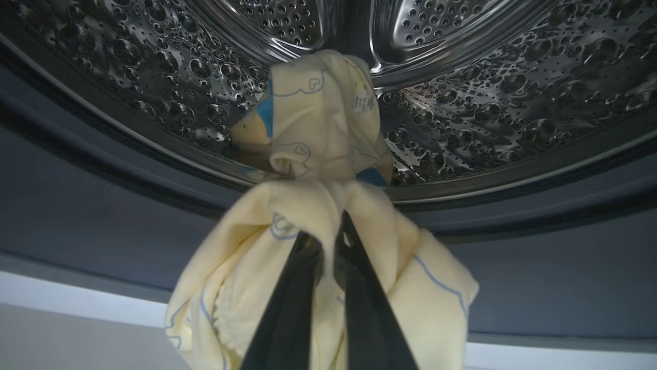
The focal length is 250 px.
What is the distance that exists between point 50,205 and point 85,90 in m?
0.076

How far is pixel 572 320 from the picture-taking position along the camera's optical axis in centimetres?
10.4

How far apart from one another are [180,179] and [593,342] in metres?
0.241

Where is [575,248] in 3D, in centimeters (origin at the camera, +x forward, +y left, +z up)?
(11.1, -11.5, -3.2)

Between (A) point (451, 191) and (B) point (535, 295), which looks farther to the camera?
(A) point (451, 191)

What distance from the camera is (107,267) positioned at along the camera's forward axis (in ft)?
0.401

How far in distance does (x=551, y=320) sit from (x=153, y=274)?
0.659 feet

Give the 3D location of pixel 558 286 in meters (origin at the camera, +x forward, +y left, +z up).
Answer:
(0.112, -0.108, -0.050)

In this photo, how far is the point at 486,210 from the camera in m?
0.151

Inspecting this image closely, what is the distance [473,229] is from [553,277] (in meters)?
0.045

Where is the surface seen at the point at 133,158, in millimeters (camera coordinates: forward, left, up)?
(156, 124, 14)

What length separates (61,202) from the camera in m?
0.114

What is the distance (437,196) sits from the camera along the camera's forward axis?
0.180m

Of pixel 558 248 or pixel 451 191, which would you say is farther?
pixel 451 191

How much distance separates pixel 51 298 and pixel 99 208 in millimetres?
104

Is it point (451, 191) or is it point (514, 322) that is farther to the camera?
point (451, 191)

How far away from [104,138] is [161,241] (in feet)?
0.231

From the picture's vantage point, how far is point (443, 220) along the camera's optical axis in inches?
6.62

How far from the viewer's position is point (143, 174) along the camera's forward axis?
6.21 inches

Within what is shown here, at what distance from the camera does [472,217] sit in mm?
156

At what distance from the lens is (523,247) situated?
0.431 feet
